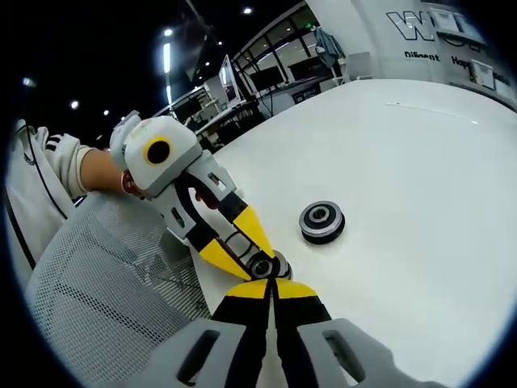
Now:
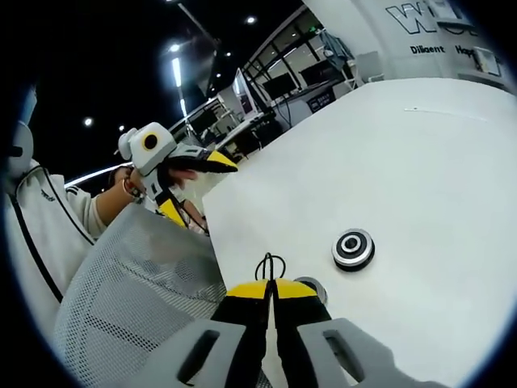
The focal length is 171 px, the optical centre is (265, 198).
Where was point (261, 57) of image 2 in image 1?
[252, 49]
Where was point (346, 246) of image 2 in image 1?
[314, 216]
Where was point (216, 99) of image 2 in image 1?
[203, 87]
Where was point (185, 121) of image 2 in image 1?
[169, 109]
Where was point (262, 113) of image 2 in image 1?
[244, 101]
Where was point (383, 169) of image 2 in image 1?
[357, 152]
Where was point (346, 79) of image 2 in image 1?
[335, 77]
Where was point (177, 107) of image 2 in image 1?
[163, 93]
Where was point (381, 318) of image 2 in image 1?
[353, 295]
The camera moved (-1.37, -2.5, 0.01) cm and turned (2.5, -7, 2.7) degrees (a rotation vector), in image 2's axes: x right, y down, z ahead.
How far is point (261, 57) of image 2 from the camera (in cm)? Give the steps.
Match in image 1: (252, 49)
Lens distortion: too large to triangulate
Estimated depth ~ 340.5 cm
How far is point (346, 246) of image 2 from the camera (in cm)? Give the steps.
Match in image 1: (314, 216)
Lens distortion: too large to triangulate
Estimated depth ~ 14.7 cm
